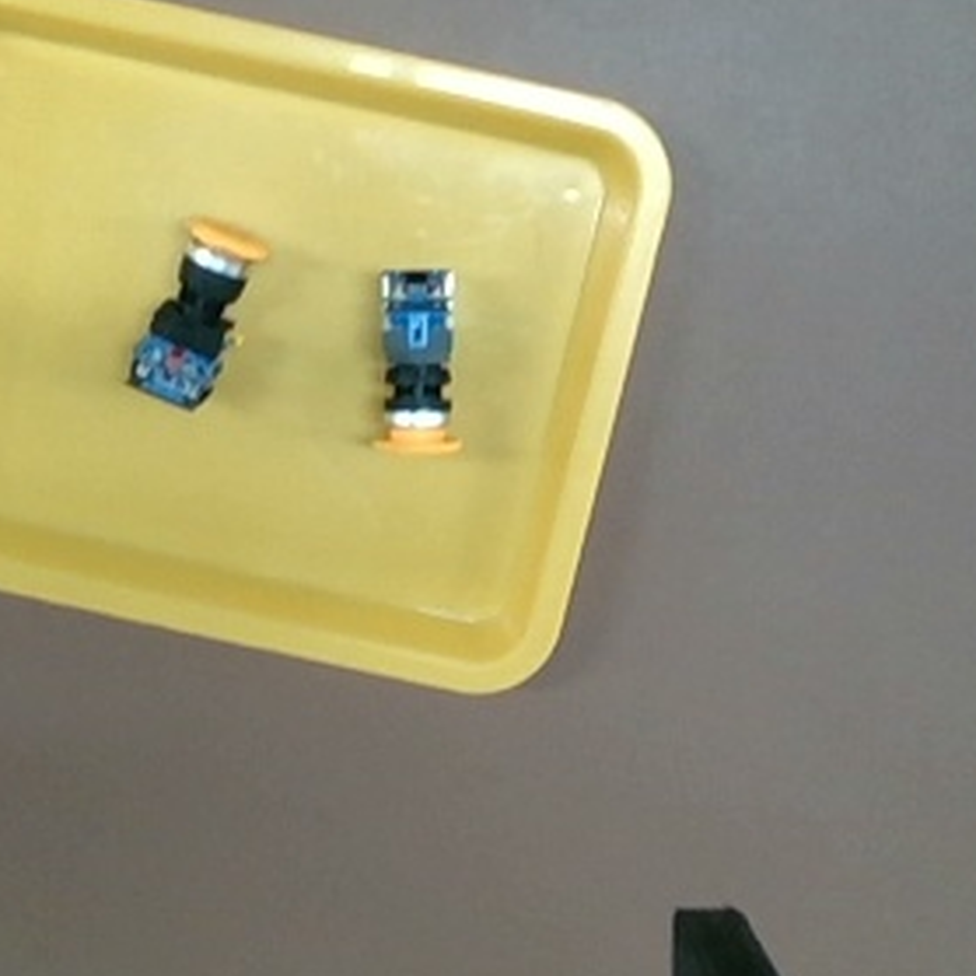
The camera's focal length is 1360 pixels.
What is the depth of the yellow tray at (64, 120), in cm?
59.1
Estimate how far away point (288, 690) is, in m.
0.634
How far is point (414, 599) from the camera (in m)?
0.623
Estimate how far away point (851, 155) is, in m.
0.574
